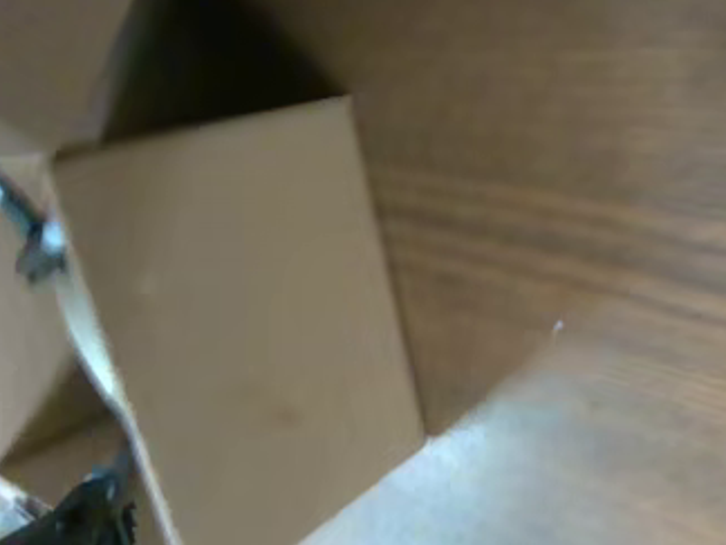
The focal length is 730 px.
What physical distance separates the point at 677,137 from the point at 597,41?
3.2cm

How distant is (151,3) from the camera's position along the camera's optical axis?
0.312m

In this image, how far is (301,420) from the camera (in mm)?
239

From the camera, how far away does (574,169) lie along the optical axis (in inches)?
7.63

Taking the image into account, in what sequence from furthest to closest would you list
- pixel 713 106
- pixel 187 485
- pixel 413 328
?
pixel 413 328 → pixel 187 485 → pixel 713 106

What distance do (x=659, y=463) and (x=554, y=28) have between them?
0.424 feet

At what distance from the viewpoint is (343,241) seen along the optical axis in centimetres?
24.9

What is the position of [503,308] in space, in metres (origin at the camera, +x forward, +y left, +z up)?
(0.231, -0.046, -0.012)

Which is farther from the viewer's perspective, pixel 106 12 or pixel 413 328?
pixel 413 328

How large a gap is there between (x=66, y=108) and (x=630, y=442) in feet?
0.584

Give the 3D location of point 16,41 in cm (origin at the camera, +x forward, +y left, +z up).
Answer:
(17.6, 7.6, 5.2)

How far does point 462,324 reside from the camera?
9.73 inches

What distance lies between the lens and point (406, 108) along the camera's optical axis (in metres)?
0.232

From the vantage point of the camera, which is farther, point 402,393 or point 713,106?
point 402,393

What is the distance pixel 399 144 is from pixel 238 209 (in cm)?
5.6

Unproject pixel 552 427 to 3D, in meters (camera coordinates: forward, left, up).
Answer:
(0.234, -0.063, -0.051)

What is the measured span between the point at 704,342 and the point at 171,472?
0.488 feet

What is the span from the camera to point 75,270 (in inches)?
7.58

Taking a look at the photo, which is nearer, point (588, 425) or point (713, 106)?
point (713, 106)

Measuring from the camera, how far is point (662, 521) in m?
0.214

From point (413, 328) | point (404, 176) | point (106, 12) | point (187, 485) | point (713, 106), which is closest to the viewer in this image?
point (713, 106)

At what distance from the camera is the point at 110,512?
0.097m

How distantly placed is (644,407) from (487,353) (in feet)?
0.189
